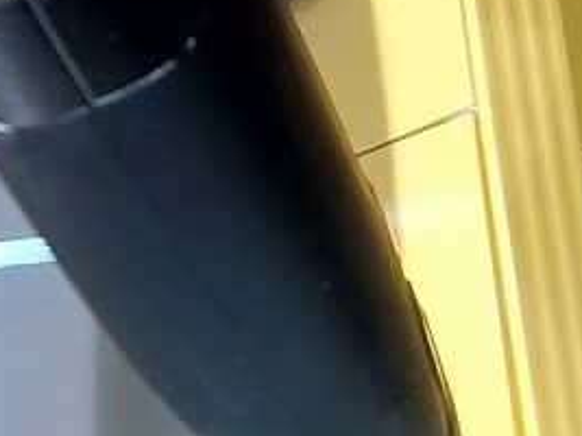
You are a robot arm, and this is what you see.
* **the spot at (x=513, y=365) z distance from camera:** 32.1 centimetres
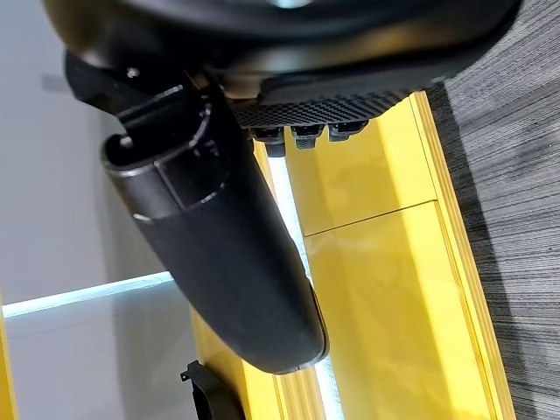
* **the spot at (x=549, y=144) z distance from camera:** 50.0 centimetres
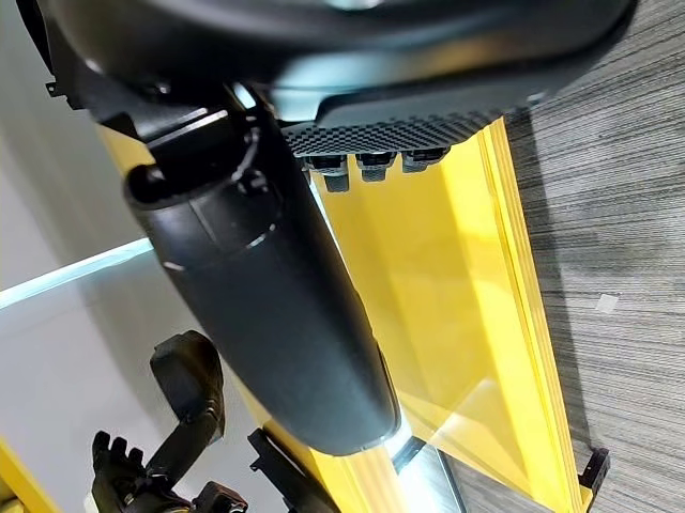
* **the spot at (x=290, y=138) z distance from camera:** 7.6 centimetres
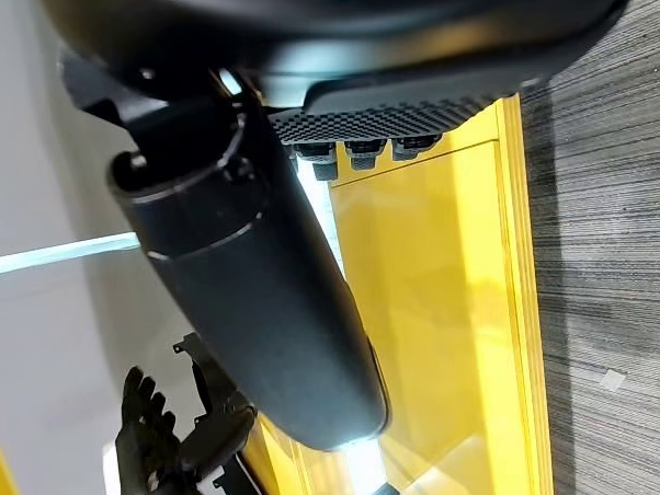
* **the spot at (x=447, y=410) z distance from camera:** 67.7 centimetres
